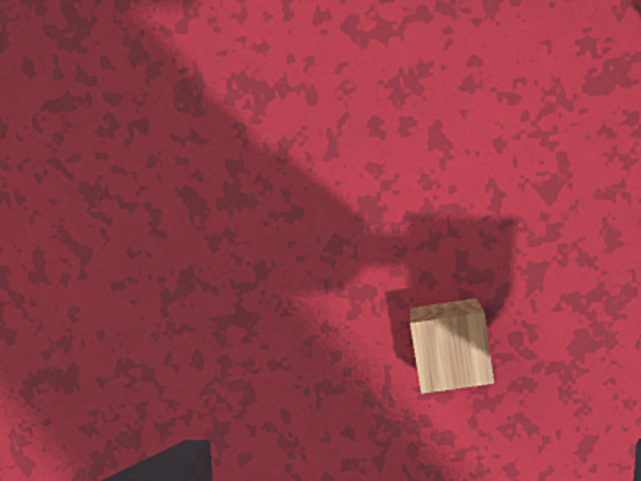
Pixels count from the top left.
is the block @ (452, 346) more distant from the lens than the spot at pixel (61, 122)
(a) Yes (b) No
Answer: b
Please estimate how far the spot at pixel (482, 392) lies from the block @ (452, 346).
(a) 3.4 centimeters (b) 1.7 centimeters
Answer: a
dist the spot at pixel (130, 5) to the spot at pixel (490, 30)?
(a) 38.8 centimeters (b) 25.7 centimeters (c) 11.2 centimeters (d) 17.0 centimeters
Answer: c
